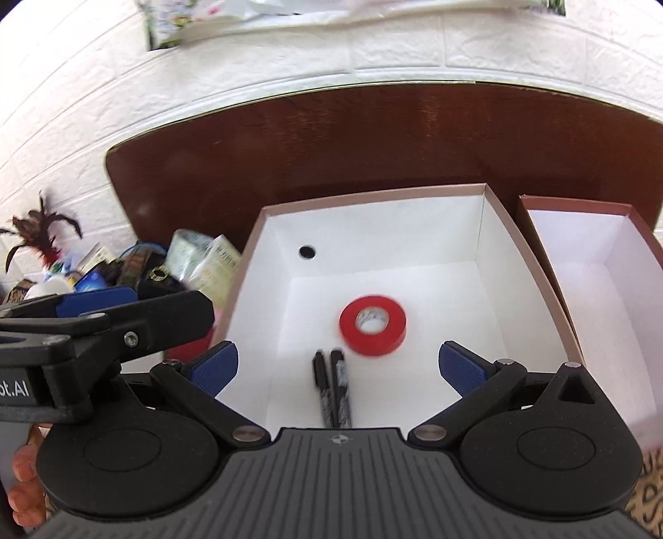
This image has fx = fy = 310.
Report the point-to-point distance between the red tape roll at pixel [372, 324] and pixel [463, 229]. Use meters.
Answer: approximately 0.164 metres
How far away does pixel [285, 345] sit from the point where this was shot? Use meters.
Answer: approximately 0.359 metres
